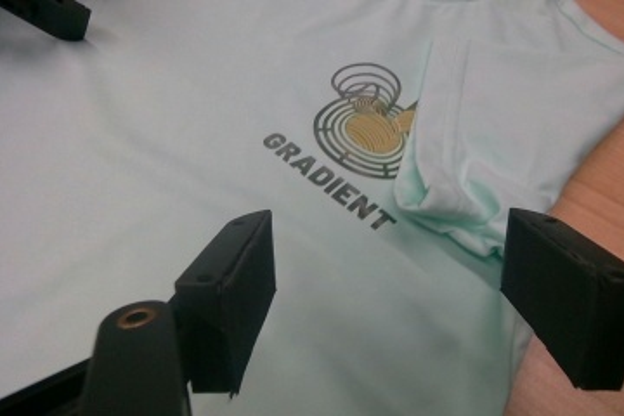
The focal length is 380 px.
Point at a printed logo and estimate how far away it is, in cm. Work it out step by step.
Position in the image: (363, 123)
Edge pixels: (326, 105), (409, 133)
Span in the image = sqrt((409 - 326)**2 + (133 - 105)**2) = 88 px
Physical span ~ 4.0 cm
Distance from the camera = focal length * physical span / span in the image = 380 * 4.0 / 88 = 17.3 cm
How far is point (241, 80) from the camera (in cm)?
18.3
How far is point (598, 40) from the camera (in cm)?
20.2
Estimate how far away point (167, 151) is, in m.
0.160
